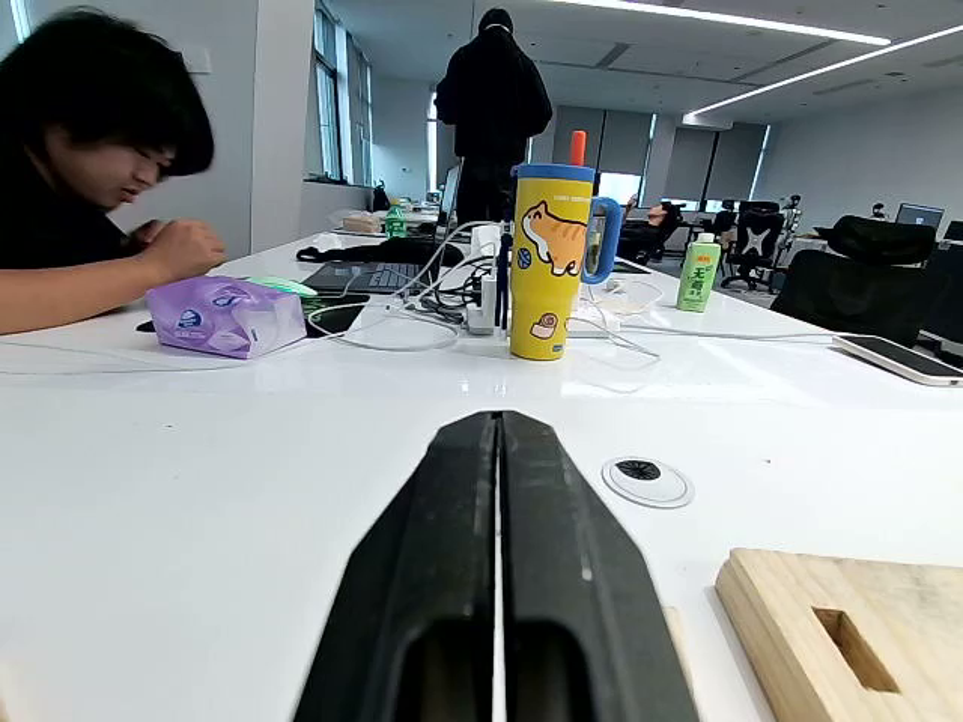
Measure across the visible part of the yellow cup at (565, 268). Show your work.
True size ≈ 20.6 cm
Opposite edges: (560, 356), (571, 166)
Apparent size = √((571 − 560)² + (356 − 166)²) = 190 px
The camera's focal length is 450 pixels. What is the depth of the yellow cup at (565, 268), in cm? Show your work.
Distance from the camera = focal length × true size / apparent size = 450 × 20.6 / 190 = 48.8 cm
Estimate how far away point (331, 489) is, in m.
0.28
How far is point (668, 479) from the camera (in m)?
0.31
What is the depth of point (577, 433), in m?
0.37
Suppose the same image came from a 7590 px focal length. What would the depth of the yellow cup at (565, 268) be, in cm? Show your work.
Distance from the camera = focal length × true size / apparent size = 7590 × 20.6 / 190 = 822.9 cm
